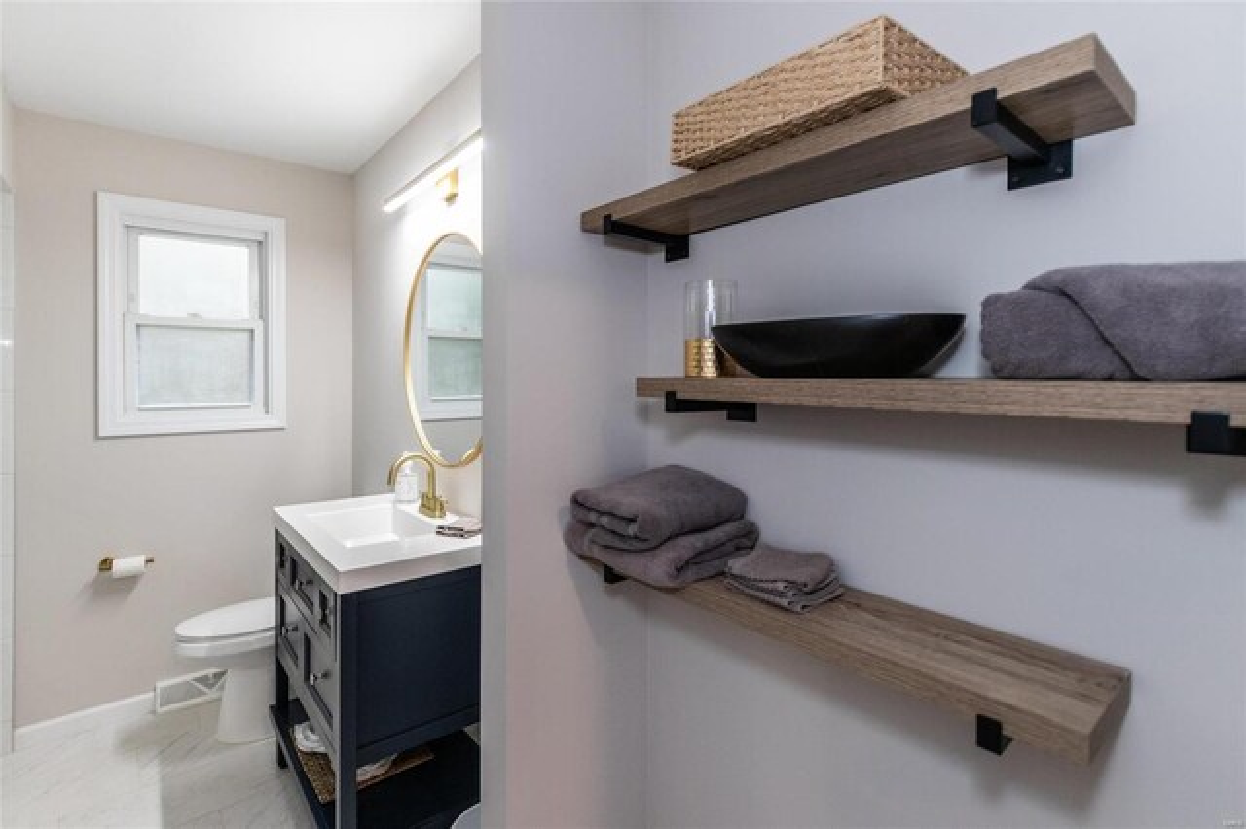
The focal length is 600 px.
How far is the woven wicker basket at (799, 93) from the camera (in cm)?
73.4
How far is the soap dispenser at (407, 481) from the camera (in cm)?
229.7
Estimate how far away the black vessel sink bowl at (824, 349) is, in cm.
76.0
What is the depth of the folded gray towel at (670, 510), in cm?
102.6
